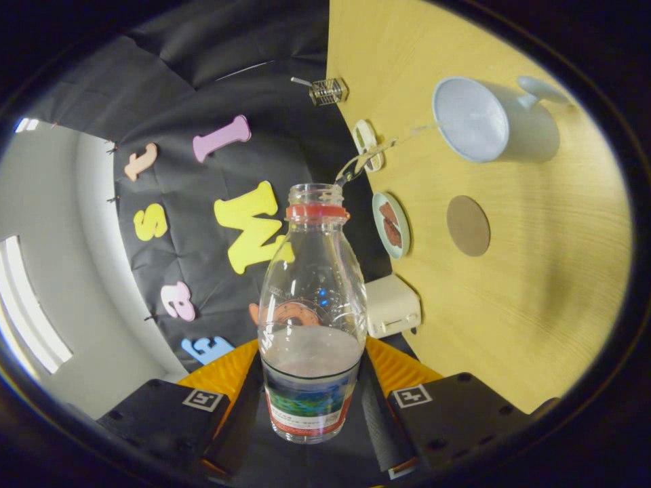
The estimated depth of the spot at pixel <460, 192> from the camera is 261 millimetres.
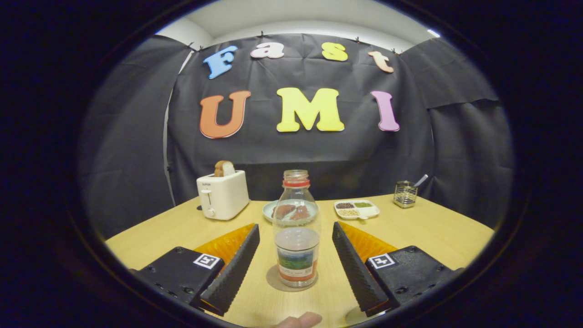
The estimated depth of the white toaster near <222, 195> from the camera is 425 millimetres.
